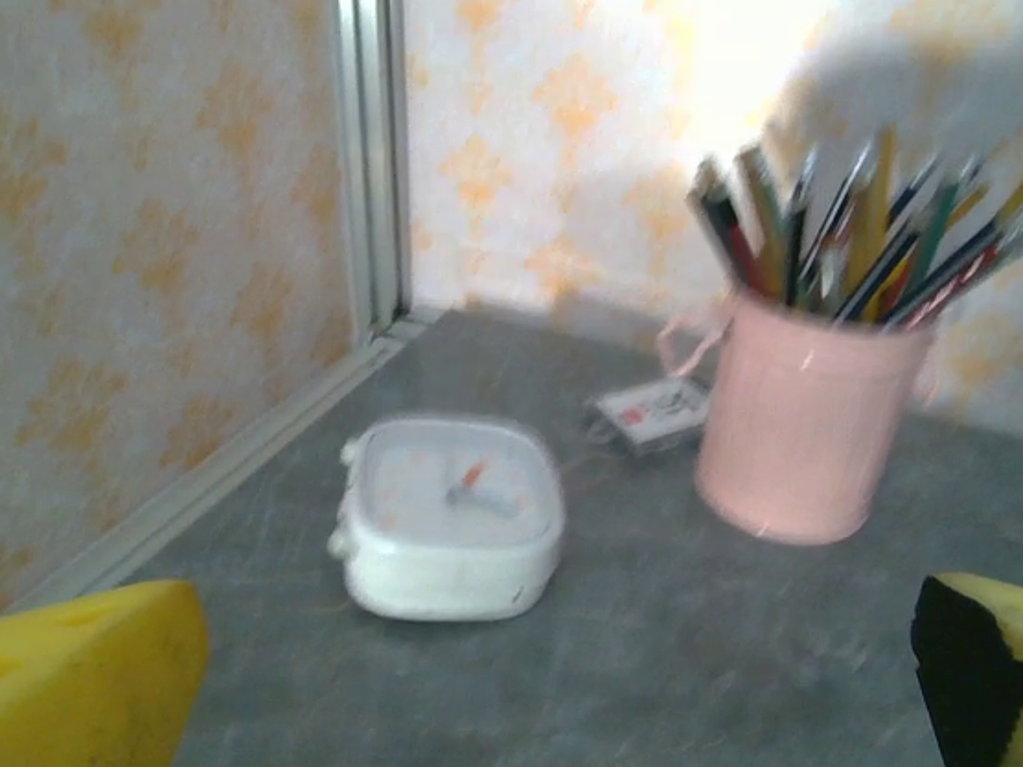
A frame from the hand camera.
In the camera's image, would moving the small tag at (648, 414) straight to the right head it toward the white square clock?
No
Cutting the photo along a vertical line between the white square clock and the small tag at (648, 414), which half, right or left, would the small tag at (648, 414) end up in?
Right
